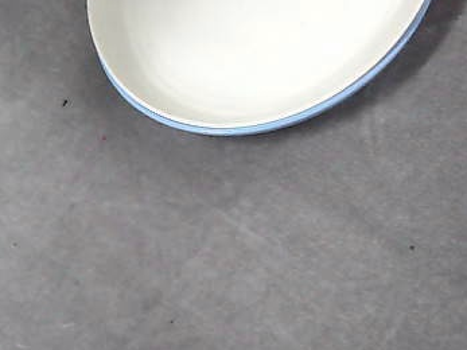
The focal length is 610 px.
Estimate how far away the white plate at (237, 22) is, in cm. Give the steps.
Actual size ≈ 18.7 cm
Edge pixels: (90, 24), (417, 24)
Size in the image = 417 − 90 = 327 px
Distance from the camera = focal length × actual size / size in the image = 610 × 18.7 / 327 = 34.9 cm
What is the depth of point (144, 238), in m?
0.350
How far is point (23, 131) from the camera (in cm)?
40.5
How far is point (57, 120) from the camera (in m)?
0.398
